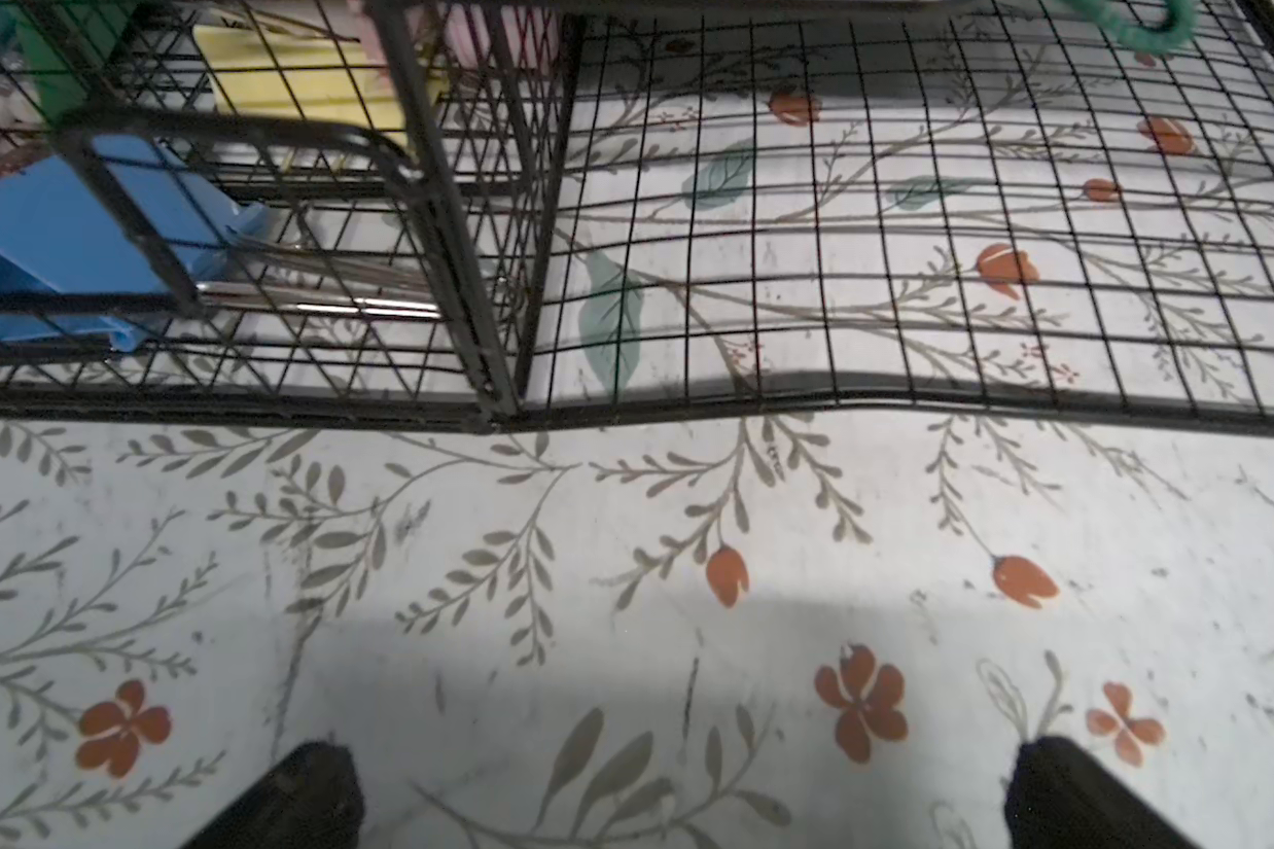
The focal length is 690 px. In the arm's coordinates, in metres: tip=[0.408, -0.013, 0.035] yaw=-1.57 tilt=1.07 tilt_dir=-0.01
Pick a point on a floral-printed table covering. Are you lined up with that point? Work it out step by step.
Floral-printed table covering: at (685, 667)
Going straight down, the gripper lands at: (674, 790)
Gap right in the image: about 0.002 m
Gap up in the image: about 0.018 m
Image right, in the arm's axes = (cos(yaw), sin(yaw)) = (cos(-1.57), sin(-1.57)) = (0.001, -1.000)
Image up, in the arm's axes = (-sin(yaw), cos(yaw)) = (1.000, 0.001)
Move = gap right * image right + gap up * image up = 0.002 * (0.001, -1.000) + 0.018 * (1.000, 0.001) = (0.018, -0.002) m
Target = tip + move = (0.408, -0.013) + (0.018, -0.002) = (0.426, -0.015) m
Length of the move = sqrt(0.018^2 + (-0.002)^2) = 0.018 m
Lined up (within 0.02 m)? 0.018 < 0.02, so yes
